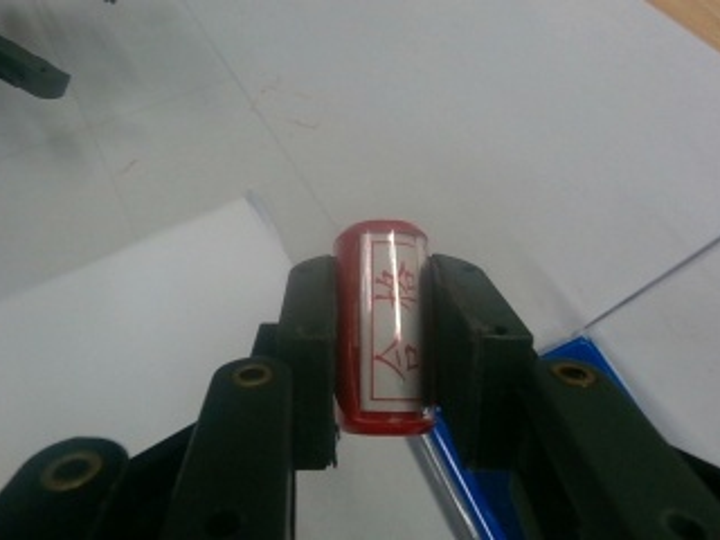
Operator: Depth reading at the surface at (232, 79)?
a: 0.474m b: 0.303m c: 0.194m
Robot: b: 0.303m
Operator: Pick the farther one: the surface at (84, 151) or the paper seen at (122, 338).
a: the surface at (84, 151) b: the paper seen at (122, 338)
Robot: a: the surface at (84, 151)
Operator: what depth is the red stamp seen at (381, 327) at
a: 0.163m b: 0.097m
Robot: b: 0.097m
Operator: Identify whichever of the surface at (424, 109) and the surface at (365, 448) lies farther from the camera.
a: the surface at (365, 448) b: the surface at (424, 109)
Robot: b: the surface at (424, 109)
Operator: I want to know how far the surface at (489, 489) is from the camera.
a: 0.181m b: 0.076m c: 0.117m
Robot: a: 0.181m
Operator: Which is more close to camera, the surface at (484, 70) or the surface at (561, 201)?
a: the surface at (484, 70) b: the surface at (561, 201)
Robot: b: the surface at (561, 201)
